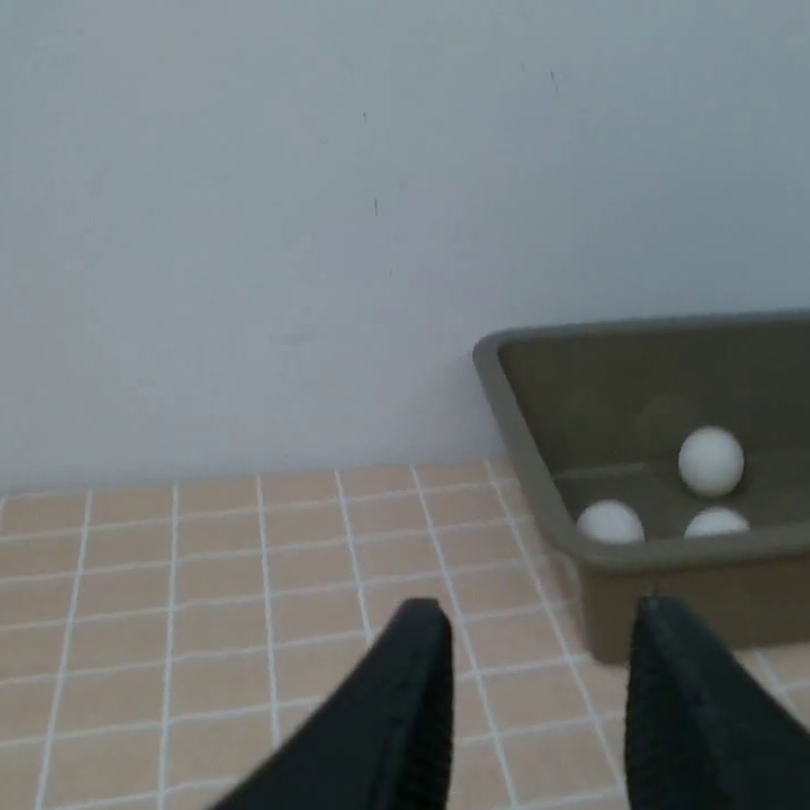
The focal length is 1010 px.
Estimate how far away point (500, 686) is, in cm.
49.2
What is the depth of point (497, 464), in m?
0.667
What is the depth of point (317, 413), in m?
0.635
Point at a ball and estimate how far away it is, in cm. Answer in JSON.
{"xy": [709, 459], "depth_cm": 62.5}
